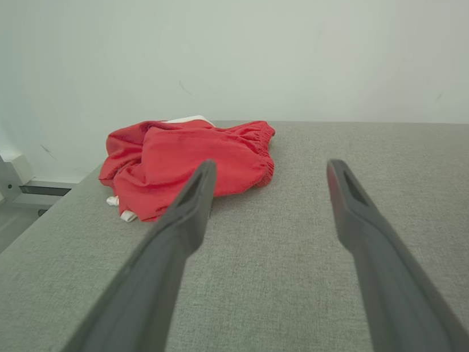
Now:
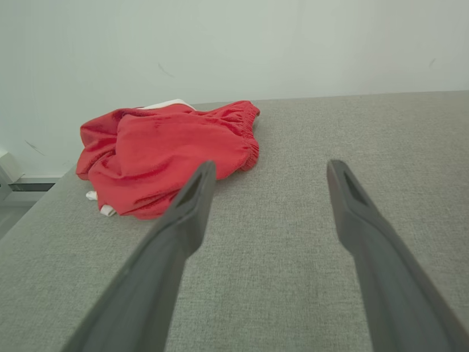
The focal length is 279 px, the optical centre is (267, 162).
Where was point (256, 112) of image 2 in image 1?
[272, 132]
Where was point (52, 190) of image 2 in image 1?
[71, 194]
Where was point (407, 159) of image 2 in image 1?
[415, 186]
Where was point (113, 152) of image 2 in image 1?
[137, 161]
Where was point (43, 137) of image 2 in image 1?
[59, 142]
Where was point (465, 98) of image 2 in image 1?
out of view
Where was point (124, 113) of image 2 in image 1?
[150, 125]
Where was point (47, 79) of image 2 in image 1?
[69, 87]
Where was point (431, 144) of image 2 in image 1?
[438, 173]
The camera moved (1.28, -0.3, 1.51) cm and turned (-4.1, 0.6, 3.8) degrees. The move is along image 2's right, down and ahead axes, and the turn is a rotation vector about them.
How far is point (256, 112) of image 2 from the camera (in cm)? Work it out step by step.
Match in image 1: (272, 132)
Lens distortion: small
With the camera's turn undone = (272, 132) rotated by (4.1, -0.6, -3.8) degrees = (266, 111)
Disparity in x = 266 - 256 = 10 px
Pixels from centre = 266 - 267 = -1 px
Depth = (focal length * move right - pixels from centre * move ahead) / disparity = (279 * 1.28 - (-1) * 1.51) / 10 = (357.12 - (-1.51)) / 10 = 358.63 / 10 = 35.9 cm
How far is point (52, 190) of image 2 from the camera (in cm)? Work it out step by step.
Match in image 1: (71, 194)
Lens distortion: too large to triangulate
Depth by eye ≈ 34.1 cm
